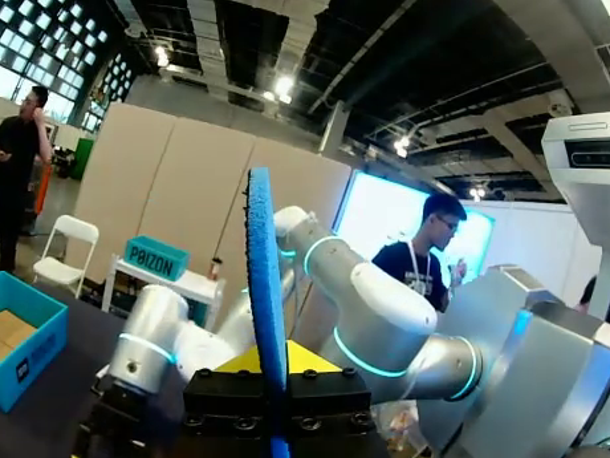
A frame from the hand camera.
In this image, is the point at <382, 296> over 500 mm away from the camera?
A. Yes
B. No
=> B
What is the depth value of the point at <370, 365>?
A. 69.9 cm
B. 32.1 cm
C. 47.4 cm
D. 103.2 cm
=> B
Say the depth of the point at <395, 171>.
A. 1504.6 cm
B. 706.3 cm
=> B
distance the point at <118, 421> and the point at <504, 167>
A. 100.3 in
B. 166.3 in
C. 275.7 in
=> C
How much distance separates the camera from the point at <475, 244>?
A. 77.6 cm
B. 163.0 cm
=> B
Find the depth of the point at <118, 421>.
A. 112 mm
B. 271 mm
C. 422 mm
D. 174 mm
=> B
